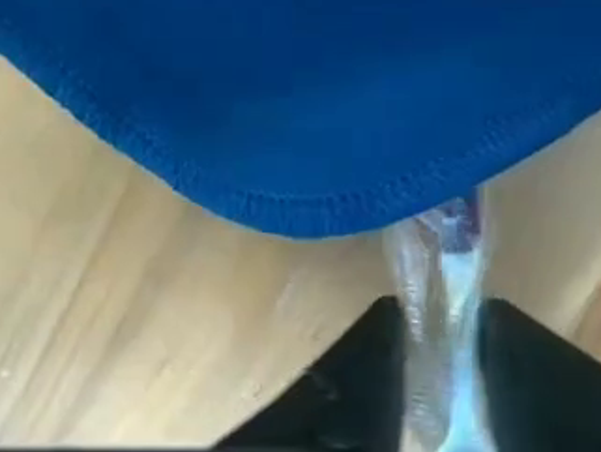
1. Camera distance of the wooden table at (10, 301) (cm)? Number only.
8.9
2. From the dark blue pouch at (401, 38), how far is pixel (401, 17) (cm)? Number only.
0.3
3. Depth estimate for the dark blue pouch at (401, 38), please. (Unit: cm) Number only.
8.6
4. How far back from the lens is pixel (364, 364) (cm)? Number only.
7.8
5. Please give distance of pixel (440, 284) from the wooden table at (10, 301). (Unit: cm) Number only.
6.0
